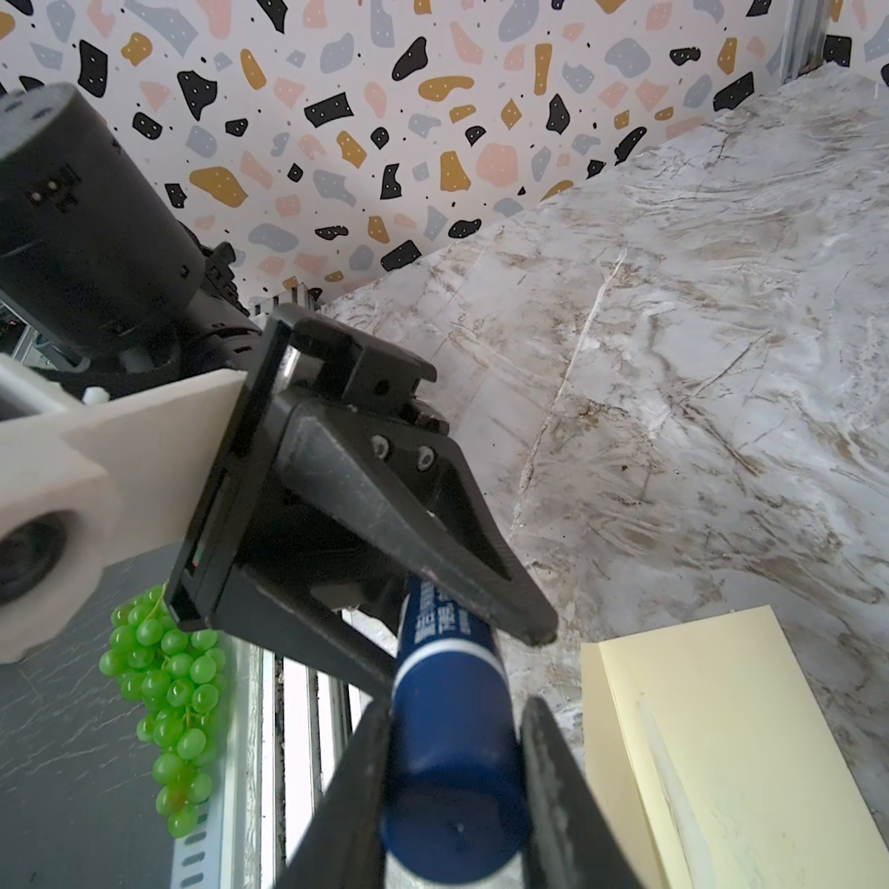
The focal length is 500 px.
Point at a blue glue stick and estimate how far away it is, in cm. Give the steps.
Position in the image: (455, 831)
Edge pixels: (392, 727), (516, 737)
Span in pixels = √((516 − 392)² + (737 − 727)²) = 124 px
Real span ≈ 2.1 cm
Distance = focal length × real span / span in pixels = 500 × 2.1 / 124 = 8.5 cm
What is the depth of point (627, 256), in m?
0.540
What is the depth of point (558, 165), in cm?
69.2
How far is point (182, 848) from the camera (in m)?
0.349
